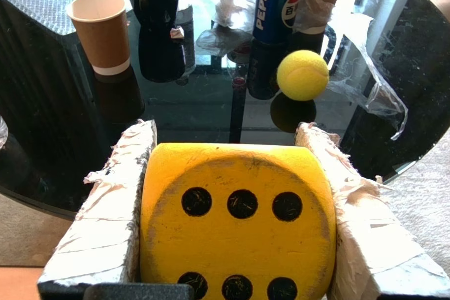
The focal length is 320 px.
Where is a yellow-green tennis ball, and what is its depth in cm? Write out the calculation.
Position in the image: (303, 69)
Edge pixels: (276, 75), (328, 75)
Apparent size = 328 − 276 = 52 px
True size ≈ 6.4 cm
Distance = focal length × true size / apparent size = 320 × 6.4 / 52 = 39.4 cm
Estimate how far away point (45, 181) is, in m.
0.36
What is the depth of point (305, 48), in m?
0.52
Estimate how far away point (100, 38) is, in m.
0.43
